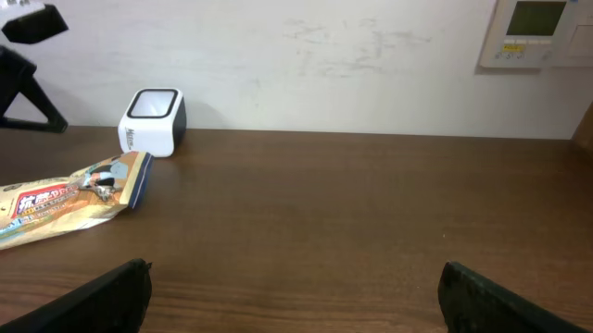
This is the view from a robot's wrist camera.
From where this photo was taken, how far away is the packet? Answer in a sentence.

I'd say 33.7 centimetres.

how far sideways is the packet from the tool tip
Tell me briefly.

27.3 centimetres left, roughly.

